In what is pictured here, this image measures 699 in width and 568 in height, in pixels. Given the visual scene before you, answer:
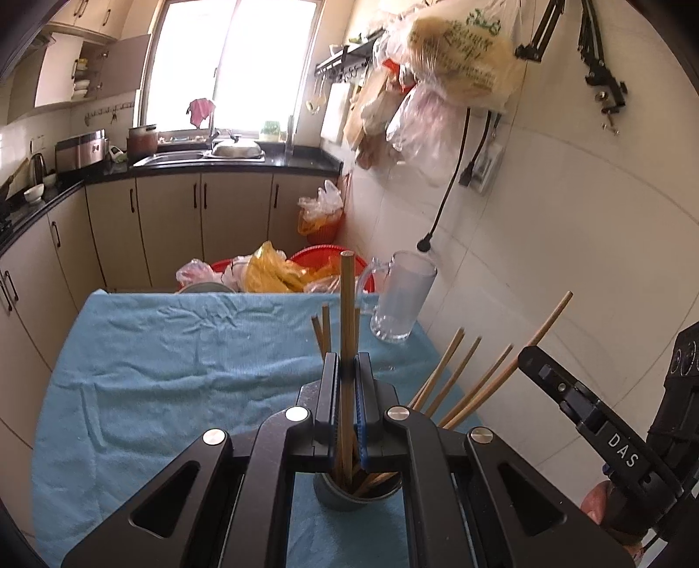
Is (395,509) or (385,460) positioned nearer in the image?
(385,460)

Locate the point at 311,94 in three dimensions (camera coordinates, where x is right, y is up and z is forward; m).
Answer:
(-0.232, 1.258, 1.368)

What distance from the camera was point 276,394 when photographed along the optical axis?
1.135ft

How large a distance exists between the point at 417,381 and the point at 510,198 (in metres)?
0.386

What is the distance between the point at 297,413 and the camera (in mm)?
76

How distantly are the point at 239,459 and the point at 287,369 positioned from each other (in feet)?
1.092

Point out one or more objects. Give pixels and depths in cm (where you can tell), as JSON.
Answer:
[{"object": "grey cup", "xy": [349, 498], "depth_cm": 17.8}, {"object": "blue cloth", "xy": [174, 349], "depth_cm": 35.2}, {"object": "wooden chopstick", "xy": [347, 306]}, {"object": "glass mug", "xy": [403, 297]}]

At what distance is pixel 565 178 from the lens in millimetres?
307

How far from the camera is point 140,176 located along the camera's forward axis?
940 millimetres

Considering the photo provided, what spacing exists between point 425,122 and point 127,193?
54.08 inches

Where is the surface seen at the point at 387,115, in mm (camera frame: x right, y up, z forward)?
(127, 556, 710)

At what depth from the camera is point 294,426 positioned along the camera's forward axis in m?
0.071

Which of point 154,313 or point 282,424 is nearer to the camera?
point 282,424

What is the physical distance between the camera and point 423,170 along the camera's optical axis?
55.8 cm

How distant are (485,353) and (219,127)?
1902 millimetres

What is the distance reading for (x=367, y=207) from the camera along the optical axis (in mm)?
1012

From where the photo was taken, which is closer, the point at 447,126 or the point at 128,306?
the point at 128,306

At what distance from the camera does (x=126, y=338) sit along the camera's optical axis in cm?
33.1
